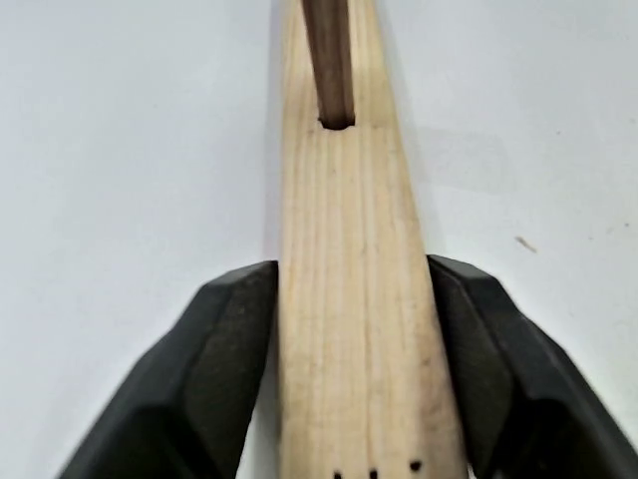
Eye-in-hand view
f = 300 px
Q: Between the point seen at (349, 299) and pixel (125, 263), how far is it?
A: 3.3 inches
Q: what depth is the point seen at (349, 299) at
A: 3.1 inches
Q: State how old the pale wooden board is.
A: Can't tell from the photo.
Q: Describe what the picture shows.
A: A black two-fingered gripper is around a pale wooden board that has a darker wooden piece standing in a hole, above a plain whitish surface.
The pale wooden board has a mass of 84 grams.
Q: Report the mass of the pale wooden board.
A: The pale wooden board has a mass of 84 grams.
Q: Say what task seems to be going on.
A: The gripper seems to be handling wooden parts that are being fitted together.
